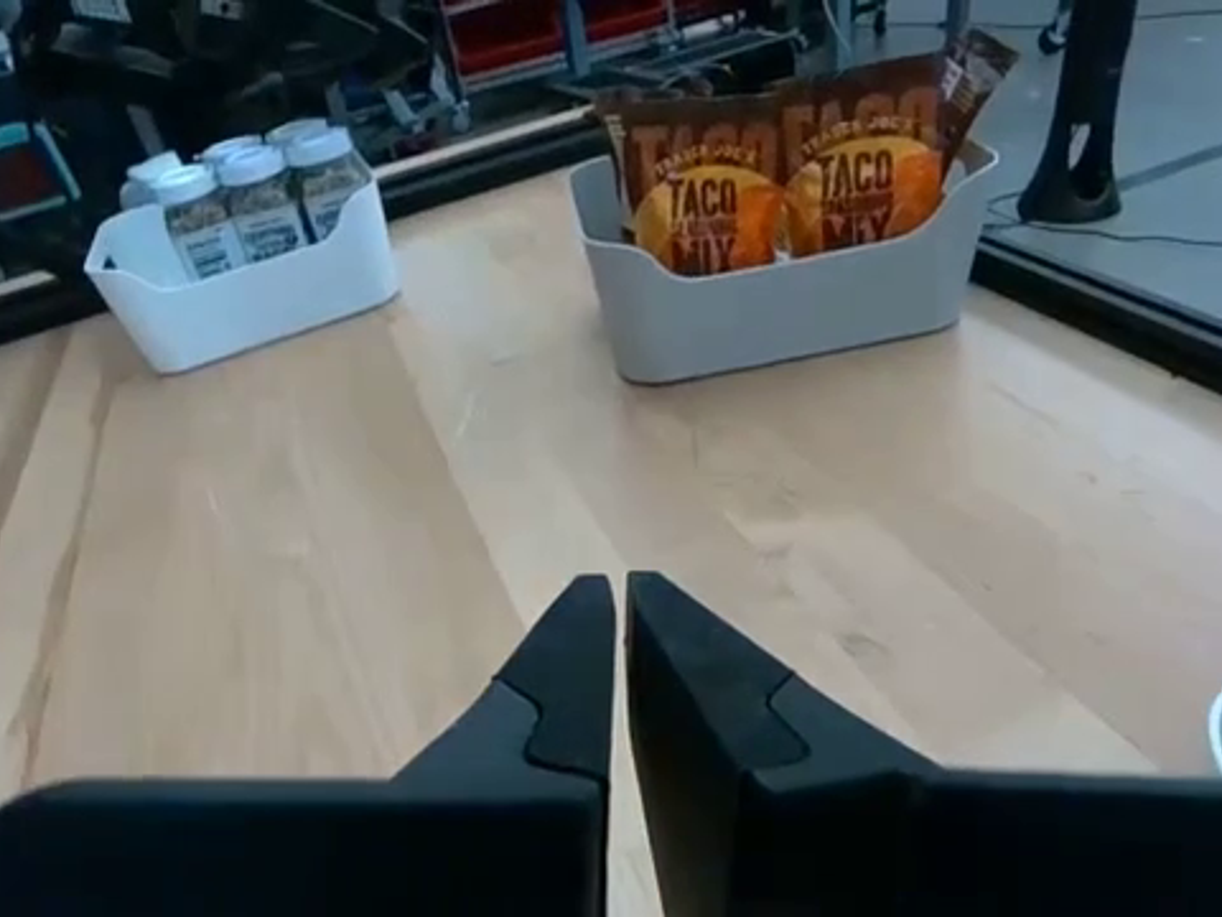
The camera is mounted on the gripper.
1. Depth comparison between the taco mix packet at 787,174 and the jar at 255,179: which is farther?
jar
2. What's the minimum gripper opening that fits around the jar at 255,179, in cm?
4.4
